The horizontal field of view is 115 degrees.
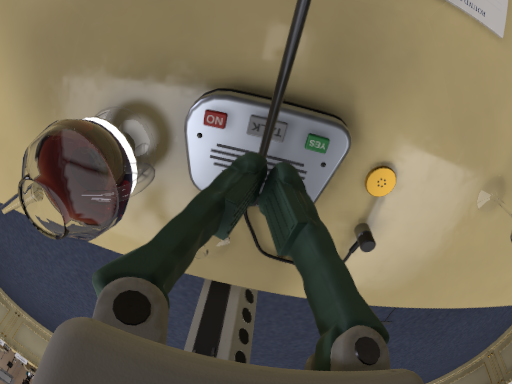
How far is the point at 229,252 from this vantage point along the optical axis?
1.205 ft

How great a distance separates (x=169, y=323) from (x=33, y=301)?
2.533 metres

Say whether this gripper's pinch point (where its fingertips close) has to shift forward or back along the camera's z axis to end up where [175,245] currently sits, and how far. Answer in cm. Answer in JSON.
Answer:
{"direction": "back", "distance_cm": 6.3}

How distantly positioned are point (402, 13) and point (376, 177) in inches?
7.54

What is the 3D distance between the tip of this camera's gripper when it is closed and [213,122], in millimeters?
122

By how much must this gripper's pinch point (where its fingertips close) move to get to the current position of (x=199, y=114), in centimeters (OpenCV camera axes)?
(-5.9, -6.9, 10.1)

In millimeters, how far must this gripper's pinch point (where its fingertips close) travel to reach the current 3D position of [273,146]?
118

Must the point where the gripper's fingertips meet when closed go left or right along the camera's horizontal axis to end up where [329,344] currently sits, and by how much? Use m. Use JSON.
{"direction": "right", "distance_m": 0.018}

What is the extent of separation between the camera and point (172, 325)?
76.83 inches

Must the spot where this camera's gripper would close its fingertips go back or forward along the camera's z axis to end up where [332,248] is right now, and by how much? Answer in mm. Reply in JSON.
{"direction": "back", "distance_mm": 41}

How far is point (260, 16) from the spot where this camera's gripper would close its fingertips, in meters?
0.182

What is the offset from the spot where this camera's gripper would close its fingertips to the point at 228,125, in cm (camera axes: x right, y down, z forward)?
(-3.0, -5.8, 10.4)

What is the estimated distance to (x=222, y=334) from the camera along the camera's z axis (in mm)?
682

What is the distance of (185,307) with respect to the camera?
1762mm

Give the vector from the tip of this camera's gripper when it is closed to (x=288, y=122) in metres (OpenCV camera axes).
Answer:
(0.027, -0.059, 0.098)

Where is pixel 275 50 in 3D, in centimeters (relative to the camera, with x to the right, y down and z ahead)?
(1.9, -14.1, 22.7)

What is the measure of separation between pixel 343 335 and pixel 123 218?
0.373 m

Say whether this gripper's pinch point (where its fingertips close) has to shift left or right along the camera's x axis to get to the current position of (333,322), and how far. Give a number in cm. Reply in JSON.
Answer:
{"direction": "right", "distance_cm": 2.2}

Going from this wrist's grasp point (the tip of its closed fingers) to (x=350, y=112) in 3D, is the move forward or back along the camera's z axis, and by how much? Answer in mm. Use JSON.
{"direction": "forward", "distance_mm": 116}

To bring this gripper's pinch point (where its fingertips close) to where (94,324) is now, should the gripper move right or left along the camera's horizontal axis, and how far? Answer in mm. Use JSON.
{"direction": "left", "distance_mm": 34}
